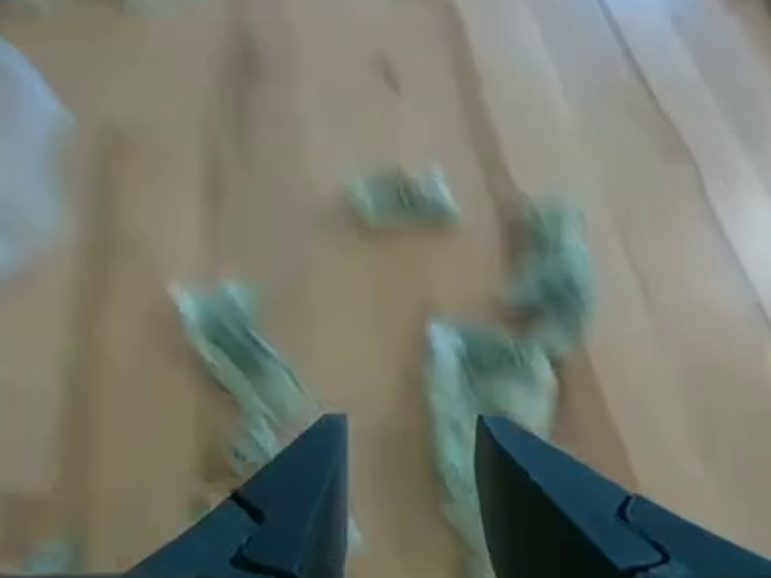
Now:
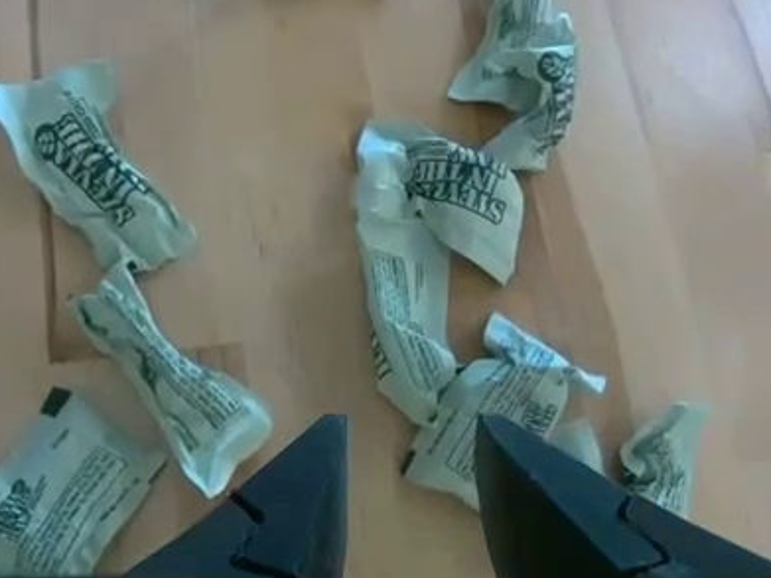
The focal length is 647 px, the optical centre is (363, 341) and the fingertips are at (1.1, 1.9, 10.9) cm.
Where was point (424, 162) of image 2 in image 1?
[477, 348]
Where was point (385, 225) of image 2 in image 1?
[448, 394]
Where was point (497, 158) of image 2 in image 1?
[533, 346]
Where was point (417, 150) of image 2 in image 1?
[471, 338]
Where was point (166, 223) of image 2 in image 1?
[290, 386]
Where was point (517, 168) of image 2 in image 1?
[550, 356]
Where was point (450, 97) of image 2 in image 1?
[497, 301]
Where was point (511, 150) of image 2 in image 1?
[545, 341]
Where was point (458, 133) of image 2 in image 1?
[504, 328]
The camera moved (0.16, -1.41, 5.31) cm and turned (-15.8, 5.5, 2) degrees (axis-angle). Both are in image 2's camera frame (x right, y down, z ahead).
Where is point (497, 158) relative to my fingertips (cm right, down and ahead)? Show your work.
Match in image 1: (533, 346)
Lens distortion: small
Without the rotation = (533, 346) rotated by (15.8, -5.5, -2) degrees = (470, 160)
Disparity in x = 470 - 497 = -27 px
Pixels from centre = 470 - 363 = 107 px
Depth = (focal length * move right - pixels from centre * move ahead) / disparity = (647 * 0.16 - 107 * 5.31) / (-27) = (103.52 - 568.17) / (-27) = -464.65 / (-27) = 17.2 cm
Right of the camera = (x - centre x) * depth / focal length = (497 - 363) * 17.2 / 647 = 3.6 cm
Down from the camera = (y - centre y) * depth / focal length = (158 - 341) * 17.2 / 647 = -4.9 cm
From the fingertips = (right, down, depth) - fingertips = (3.6, -4.9, 17.2) - (1.1, 1.9, 10.9) = (2.5, -6.8, 6.3) cm
Is that point where the fingertips would close? no
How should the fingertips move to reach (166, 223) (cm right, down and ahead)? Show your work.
Match in image 1: (290, 386)
Lens distortion: small
Without the rotation = (290, 386) rotated by (15.8, -5.5, -2) degrees = (222, 209)
Disparity in x = 222 - 166 = 56 px
Pixels from centre = 222 - 363 = -141 px
Depth = (focal length * move right - pixels from centre * move ahead) / disparity = (647 * 0.16 - (-141) * 5.31) / 56 = (103.52 - (-748.71)) / 56 = 852.23 / 56 = 15.2 cm
Right of the camera = (x - centre x) * depth / focal length = (166 - 363) * 15.2 / 647 = -4.6 cm
Down from the camera = (y - centre y) * depth / focal length = (223 - 341) * 15.2 / 647 = -2.8 cm
From the fingertips = (right, down, depth) - fingertips = (-4.6, -2.8, 15.2) - (1.1, 1.9, 10.9) = (-5.7, -4.7, 4.3) cm
Is that point where the fingertips would close? no
